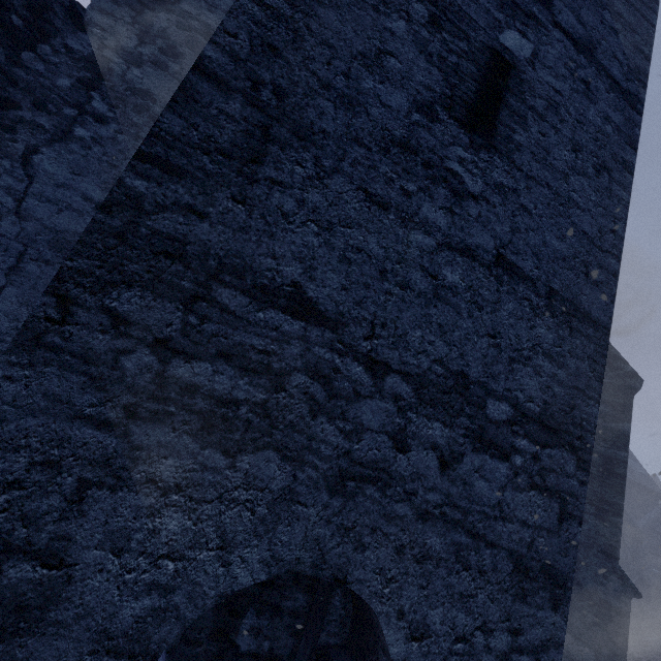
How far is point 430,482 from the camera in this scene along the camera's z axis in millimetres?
1920

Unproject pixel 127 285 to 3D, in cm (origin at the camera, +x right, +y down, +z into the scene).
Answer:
(-94, -21, 152)

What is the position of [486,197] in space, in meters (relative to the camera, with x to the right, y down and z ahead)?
(1.12, -0.95, 2.36)

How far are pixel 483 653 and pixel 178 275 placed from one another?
2.68 m

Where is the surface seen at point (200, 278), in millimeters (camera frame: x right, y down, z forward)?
(-642, -258, 1637)

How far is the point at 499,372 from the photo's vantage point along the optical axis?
2.20 metres

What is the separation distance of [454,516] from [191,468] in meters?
1.51

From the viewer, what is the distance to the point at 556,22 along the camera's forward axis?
115 inches

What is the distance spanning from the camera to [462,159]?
2.33 metres

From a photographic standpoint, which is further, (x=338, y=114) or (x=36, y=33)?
(x=36, y=33)

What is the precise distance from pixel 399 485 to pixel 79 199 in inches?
173

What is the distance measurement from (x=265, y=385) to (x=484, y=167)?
2.17m

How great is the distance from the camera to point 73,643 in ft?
4.27

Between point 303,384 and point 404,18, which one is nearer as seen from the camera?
point 303,384

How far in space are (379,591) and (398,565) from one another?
0.51 ft

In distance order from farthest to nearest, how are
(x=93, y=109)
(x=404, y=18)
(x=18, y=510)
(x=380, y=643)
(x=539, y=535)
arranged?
(x=93, y=109) > (x=404, y=18) > (x=539, y=535) > (x=380, y=643) > (x=18, y=510)

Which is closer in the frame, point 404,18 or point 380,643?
point 380,643

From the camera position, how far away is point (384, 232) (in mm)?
2031

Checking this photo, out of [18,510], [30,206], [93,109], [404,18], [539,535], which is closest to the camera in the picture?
[18,510]

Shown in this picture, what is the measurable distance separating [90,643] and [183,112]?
7.95 feet

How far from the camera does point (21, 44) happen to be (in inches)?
142

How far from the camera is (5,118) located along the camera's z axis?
141 inches

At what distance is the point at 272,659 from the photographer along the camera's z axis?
221 cm
